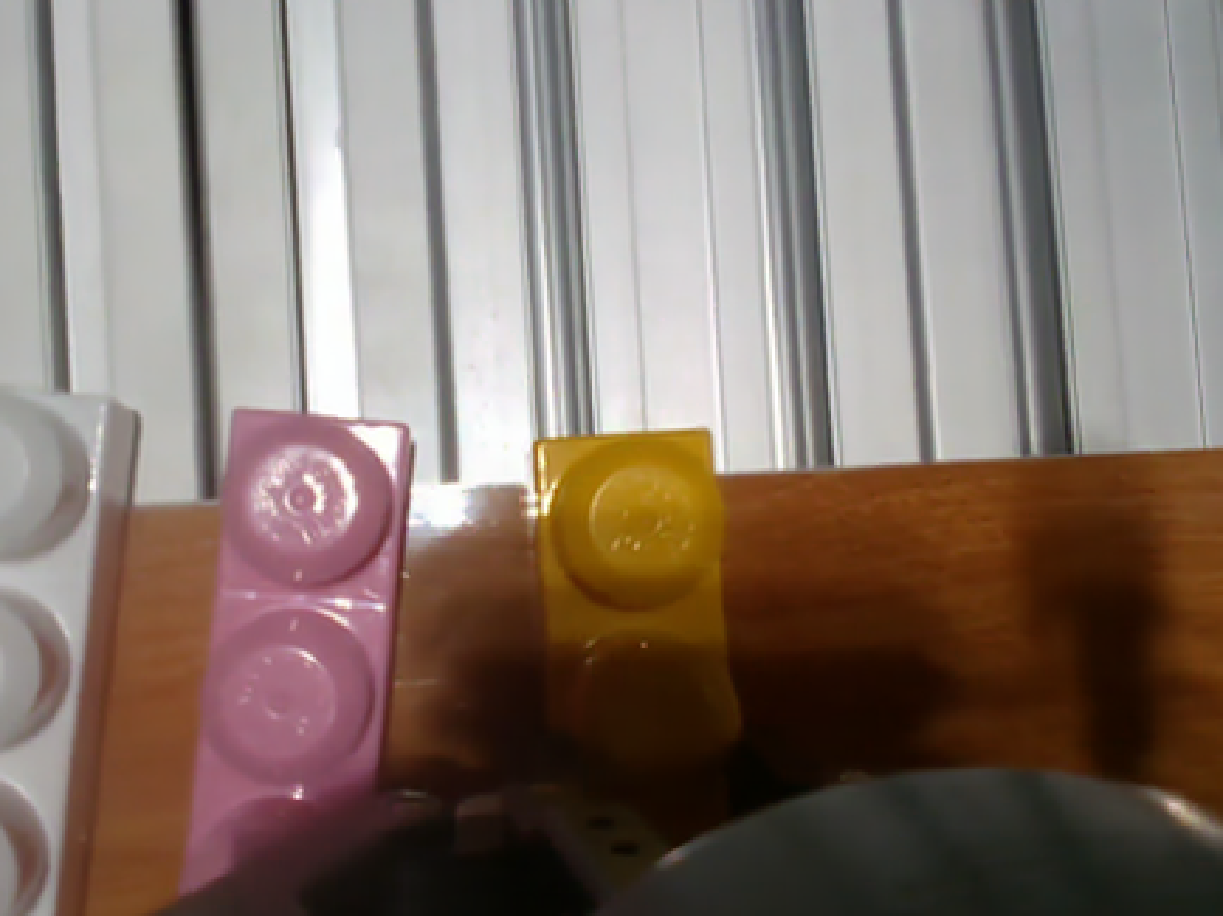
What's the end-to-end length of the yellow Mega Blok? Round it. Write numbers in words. five centimetres
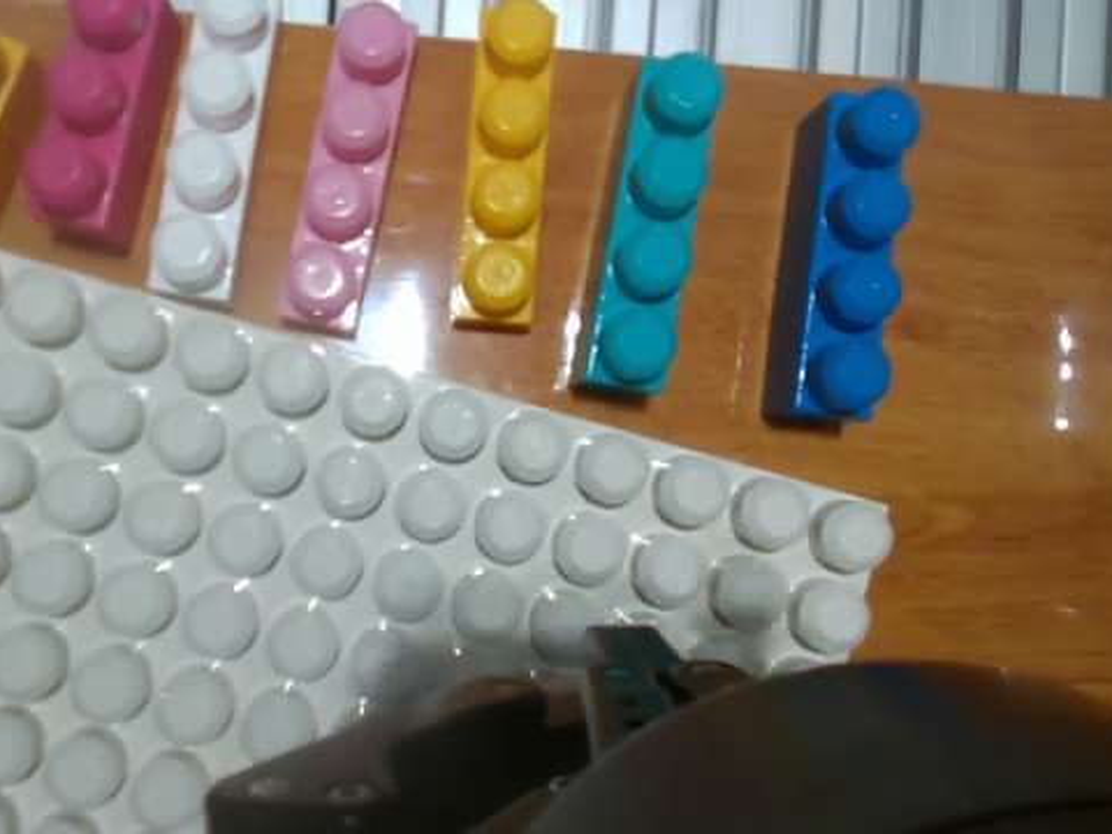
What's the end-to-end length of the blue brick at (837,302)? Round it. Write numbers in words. twelve centimetres
